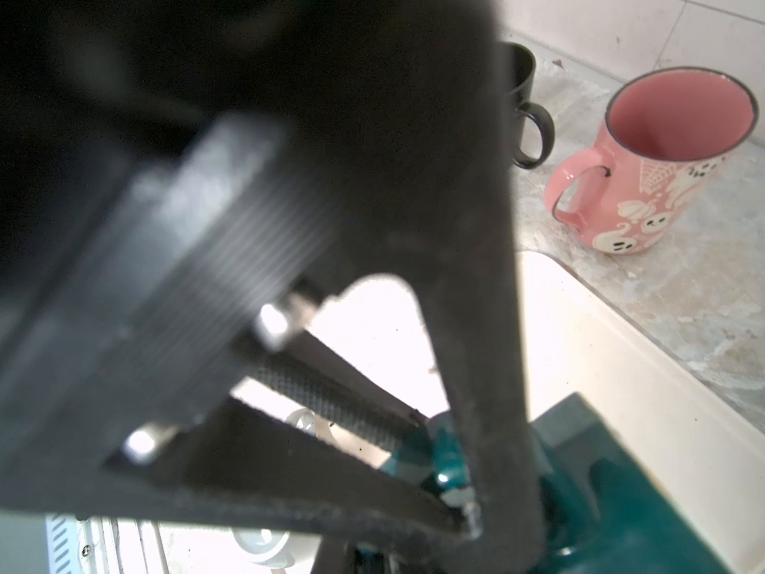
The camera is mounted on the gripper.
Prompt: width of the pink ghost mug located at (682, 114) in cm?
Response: 8.7 centimeters

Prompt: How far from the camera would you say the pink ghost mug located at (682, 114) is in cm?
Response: 25.4 centimeters

